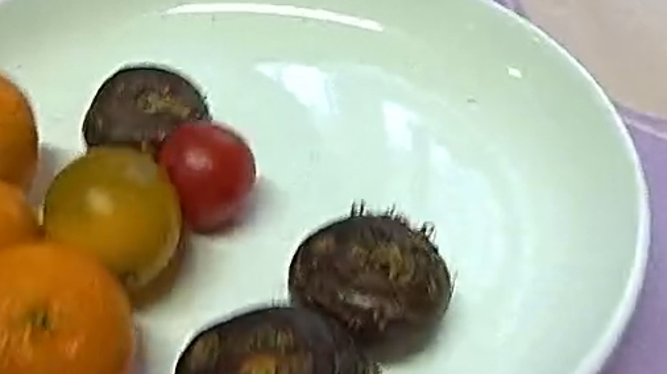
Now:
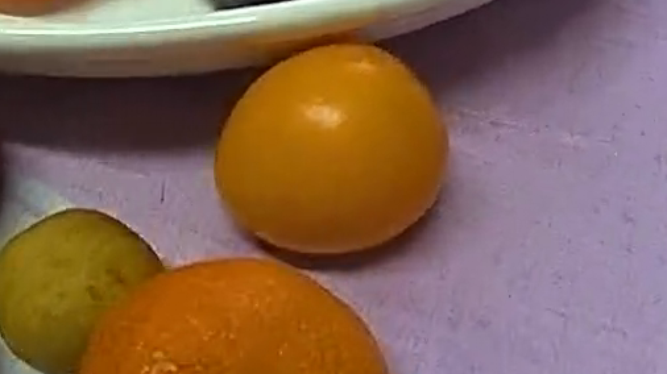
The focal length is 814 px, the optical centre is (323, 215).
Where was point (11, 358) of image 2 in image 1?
out of view
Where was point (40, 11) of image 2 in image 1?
out of view
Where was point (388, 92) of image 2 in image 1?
out of view
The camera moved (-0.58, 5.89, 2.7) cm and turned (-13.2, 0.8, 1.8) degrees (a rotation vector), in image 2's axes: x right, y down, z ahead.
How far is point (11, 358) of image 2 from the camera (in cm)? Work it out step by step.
In image 1: out of view, so can't triangulate
Depth ≈ 13.3 cm
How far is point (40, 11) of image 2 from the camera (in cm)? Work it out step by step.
In image 1: out of view, so can't triangulate
Depth ≈ 16.8 cm
